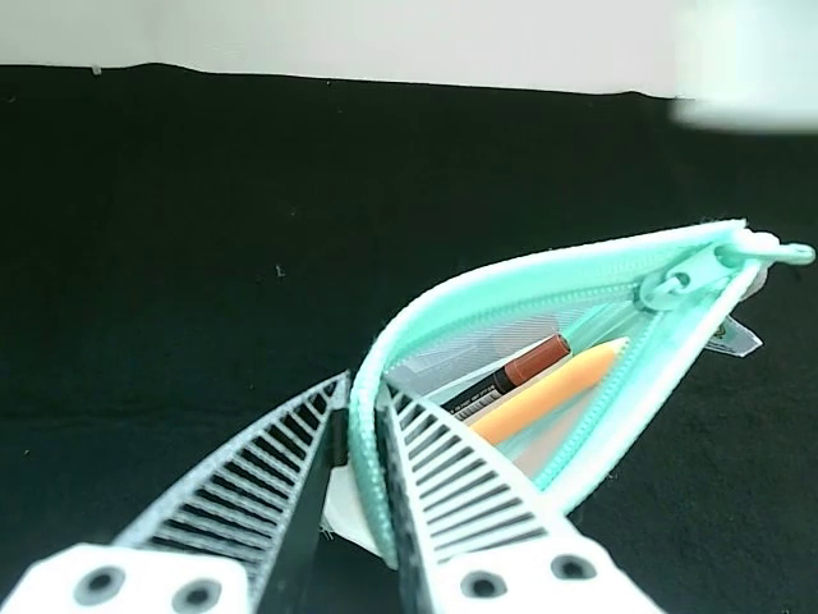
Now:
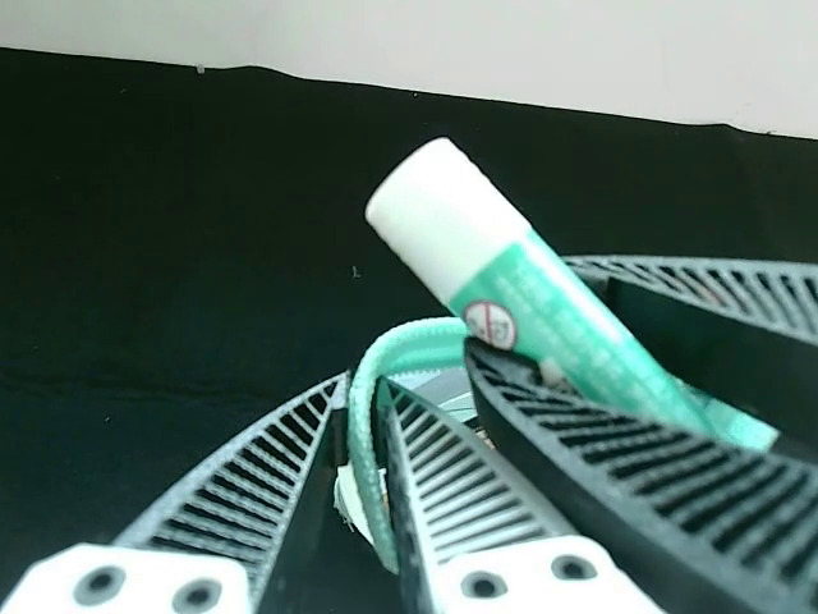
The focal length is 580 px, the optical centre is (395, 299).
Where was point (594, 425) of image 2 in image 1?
moved
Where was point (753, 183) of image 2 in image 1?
[665, 148]
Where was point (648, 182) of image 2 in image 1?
[565, 155]
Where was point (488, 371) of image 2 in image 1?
moved
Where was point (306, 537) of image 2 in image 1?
on the gripper
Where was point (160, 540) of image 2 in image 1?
on the gripper
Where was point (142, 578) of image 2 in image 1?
on the gripper
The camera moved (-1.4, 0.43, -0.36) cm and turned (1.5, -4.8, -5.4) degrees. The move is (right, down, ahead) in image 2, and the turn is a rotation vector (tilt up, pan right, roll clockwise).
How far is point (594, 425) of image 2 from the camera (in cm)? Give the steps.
Same point in image 1: it moved, so can't triangulate
Depth by eye ≈ 10.5 cm
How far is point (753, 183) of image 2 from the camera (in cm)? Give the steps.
Same point in image 1: (665, 148)
Lens distortion: small
With the camera's turn undone = (665, 148) rotated by (-1.5, 4.8, 5.4) degrees = (738, 187)
Parallax in x = 738 - 753 = -15 px
Pixels from centre = 738 - 395 = 343 px
Depth = (focal length * move right - pixels from centre * move ahead) / parallax = (580 * (-1.4) - 343 * (-0.36)) / (-15) = (-812 - (-123.48)) / (-15) = -688.52 / (-15) = 45.9 cm
